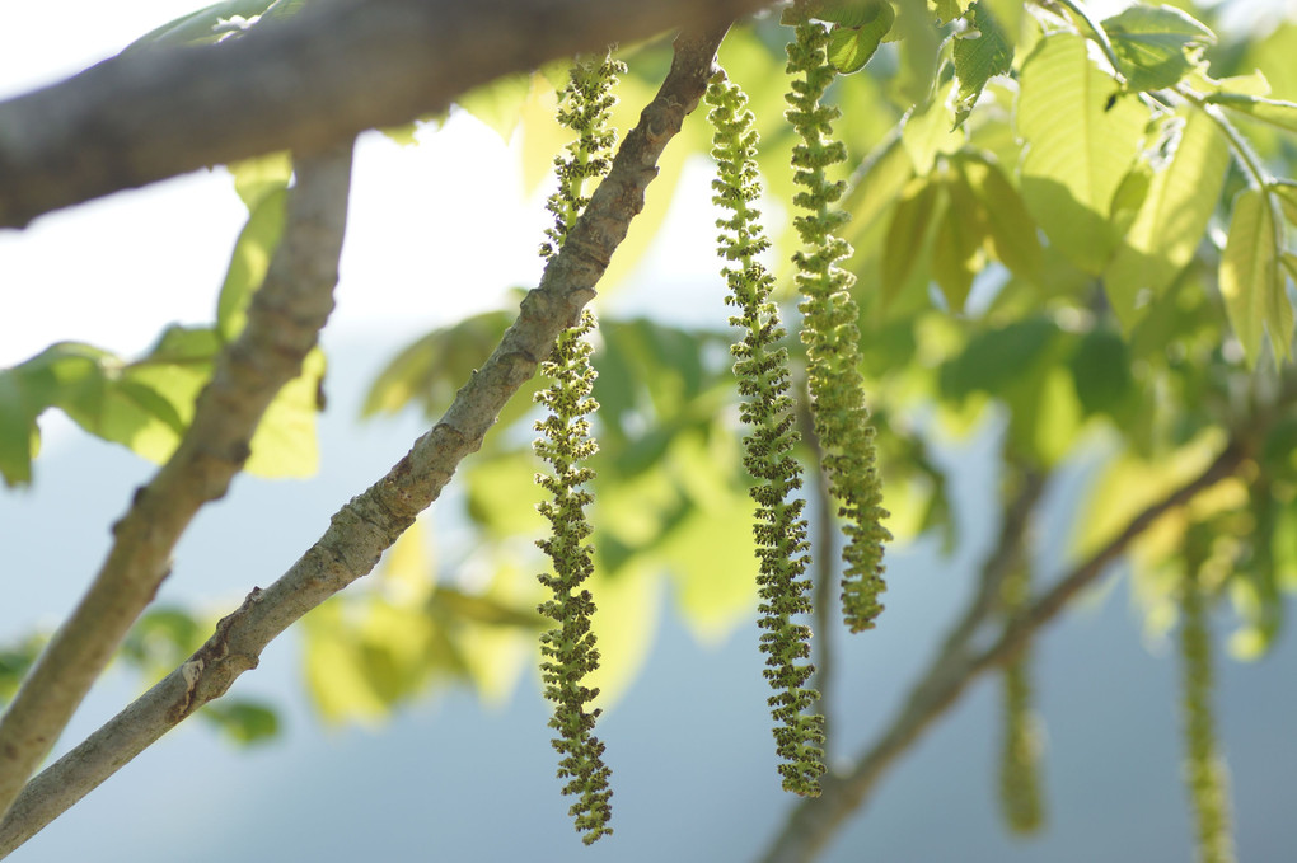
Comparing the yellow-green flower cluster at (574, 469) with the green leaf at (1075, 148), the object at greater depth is the green leaf.
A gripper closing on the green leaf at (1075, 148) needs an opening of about 3.7 centimeters.
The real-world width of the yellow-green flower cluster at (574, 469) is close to 1.4 centimeters.
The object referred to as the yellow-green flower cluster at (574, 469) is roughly 20.3 centimeters long.
